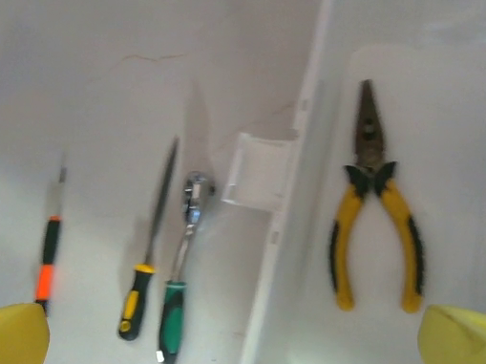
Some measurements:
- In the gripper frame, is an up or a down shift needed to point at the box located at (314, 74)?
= up
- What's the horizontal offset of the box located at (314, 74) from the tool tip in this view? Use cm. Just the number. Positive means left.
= -4.8
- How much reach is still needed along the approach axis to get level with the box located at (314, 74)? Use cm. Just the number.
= 16.1
